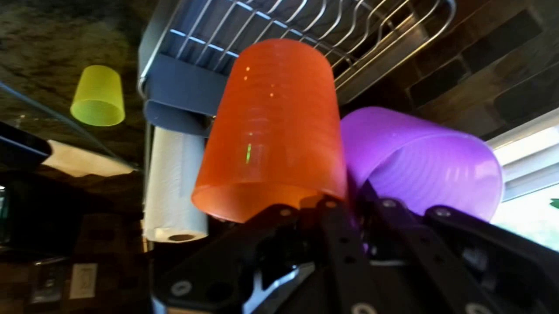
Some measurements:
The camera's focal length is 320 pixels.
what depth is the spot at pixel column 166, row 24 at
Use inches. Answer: Roughly 16.5 in.
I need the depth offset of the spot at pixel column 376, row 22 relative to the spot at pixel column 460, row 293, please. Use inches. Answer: By about 17.8 in.
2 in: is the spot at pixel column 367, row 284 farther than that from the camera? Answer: yep
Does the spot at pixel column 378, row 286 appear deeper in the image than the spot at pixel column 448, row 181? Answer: nope
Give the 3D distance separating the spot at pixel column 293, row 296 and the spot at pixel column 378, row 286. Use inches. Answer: Close to 0.9 in.
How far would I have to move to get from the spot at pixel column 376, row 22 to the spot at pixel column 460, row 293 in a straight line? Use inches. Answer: roughly 21.0 in
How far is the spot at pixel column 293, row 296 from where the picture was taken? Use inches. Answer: 3.3 in, roughly.
